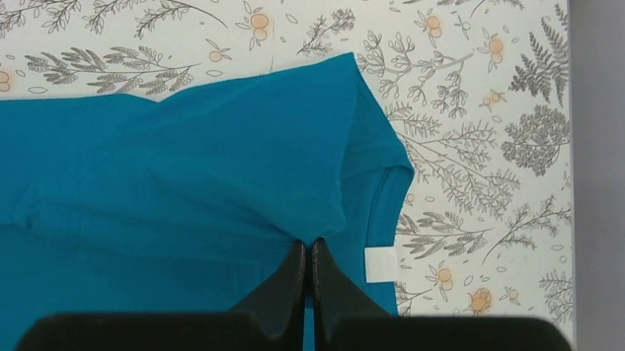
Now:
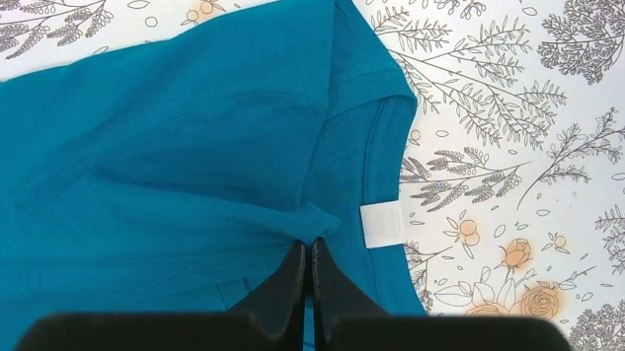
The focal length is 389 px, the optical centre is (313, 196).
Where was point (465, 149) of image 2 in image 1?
[446, 213]
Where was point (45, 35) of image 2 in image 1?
[138, 85]
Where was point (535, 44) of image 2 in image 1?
[500, 142]
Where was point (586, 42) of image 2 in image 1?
[535, 146]
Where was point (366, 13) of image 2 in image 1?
[382, 104]
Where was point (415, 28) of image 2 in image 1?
[416, 119]
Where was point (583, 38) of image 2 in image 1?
[532, 143]
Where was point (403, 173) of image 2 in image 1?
[398, 226]
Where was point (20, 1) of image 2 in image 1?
[124, 58]
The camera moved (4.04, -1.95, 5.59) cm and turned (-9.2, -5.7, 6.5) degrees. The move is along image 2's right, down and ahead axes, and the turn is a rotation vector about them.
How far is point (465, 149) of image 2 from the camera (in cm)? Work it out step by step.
Match in image 1: (446, 213)
Lens distortion: small
Without the rotation = (446, 213) rotated by (9.2, 5.7, -6.5) degrees = (490, 132)
Shift in x = 490 − 465 = 25 px
Pixels from centre = 490 − 313 = 177 px
Depth = (focal length × move right − pixels from centre × move ahead) ÷ shift = (389 × 4.04 − 177 × 5.59) ÷ 25 = (1571.56 − 989.43) ÷ 25 = 582.13 ÷ 25 = 23.3 cm
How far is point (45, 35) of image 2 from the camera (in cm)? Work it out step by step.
Match in image 1: (138, 85)
Lens distortion: small
Without the rotation = (138, 85) rotated by (9.2, 5.7, -6.5) degrees = (159, 39)
Shift in x = 159 − 45 = 114 px
Pixels from centre = 159 − 313 = -154 px
Depth = (focal length × move right − pixels from centre × move ahead) ÷ shift = (389 × 4.04 − (-154) × 5.59) ÷ 114 = (1571.56 − (-860.86)) ÷ 114 = 2432.42 ÷ 114 = 21.3 cm
